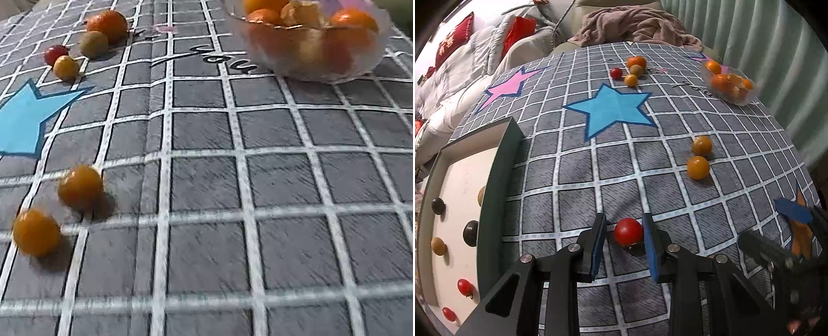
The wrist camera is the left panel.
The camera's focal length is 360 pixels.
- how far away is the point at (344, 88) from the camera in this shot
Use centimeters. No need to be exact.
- 24 centimeters
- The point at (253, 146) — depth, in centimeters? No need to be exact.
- 20 centimeters
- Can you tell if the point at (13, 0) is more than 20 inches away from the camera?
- yep
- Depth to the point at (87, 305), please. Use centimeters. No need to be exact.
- 13 centimeters
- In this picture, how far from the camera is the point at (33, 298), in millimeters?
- 136 millimeters
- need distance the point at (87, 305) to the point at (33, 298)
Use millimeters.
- 28 millimeters
